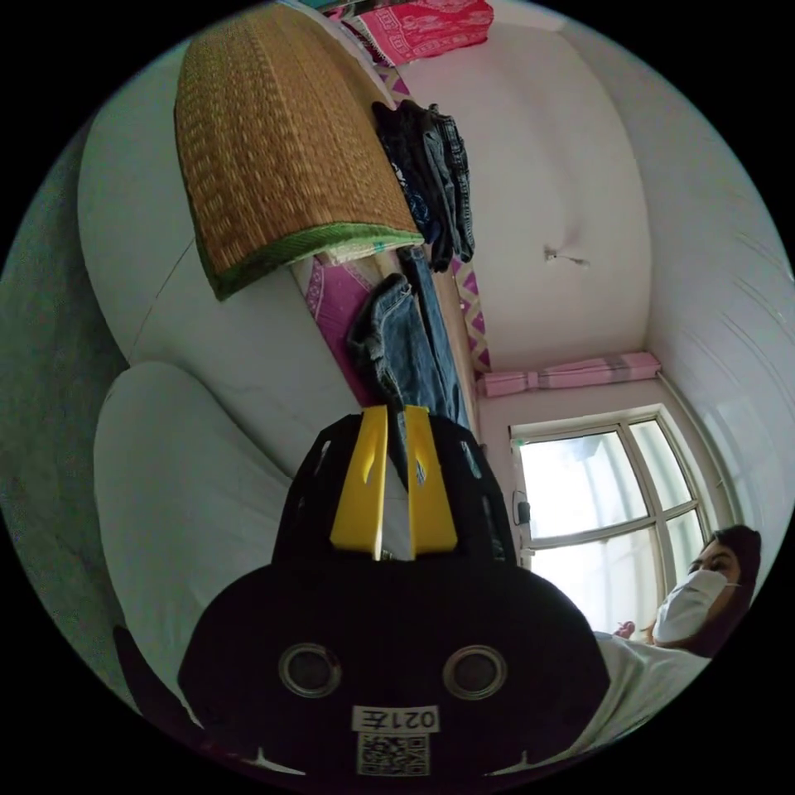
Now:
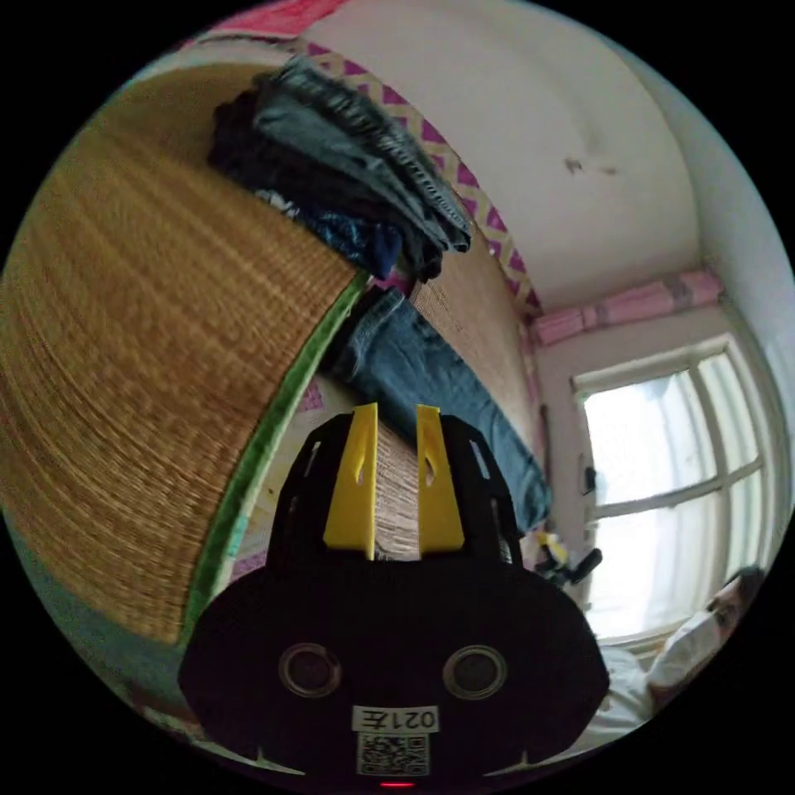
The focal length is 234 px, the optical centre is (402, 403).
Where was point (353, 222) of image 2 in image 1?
[426, 206]
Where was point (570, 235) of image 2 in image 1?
[529, 308]
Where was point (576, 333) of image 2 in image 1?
[518, 391]
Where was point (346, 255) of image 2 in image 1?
[416, 220]
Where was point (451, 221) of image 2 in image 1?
[467, 237]
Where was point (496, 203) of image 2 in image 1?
[476, 270]
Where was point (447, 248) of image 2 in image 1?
[458, 253]
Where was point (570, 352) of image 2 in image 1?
[511, 406]
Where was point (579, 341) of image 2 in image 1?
[520, 398]
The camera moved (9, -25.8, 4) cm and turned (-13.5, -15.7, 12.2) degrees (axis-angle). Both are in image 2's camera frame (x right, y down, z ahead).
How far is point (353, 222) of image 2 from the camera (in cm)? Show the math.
Same point in image 1: (426, 206)
Lens distortion: too large to triangulate
Depth ≈ 19.8 cm
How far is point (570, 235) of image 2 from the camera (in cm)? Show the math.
Same point in image 1: (529, 308)
Lens distortion: too large to triangulate
Depth ≈ 117.1 cm
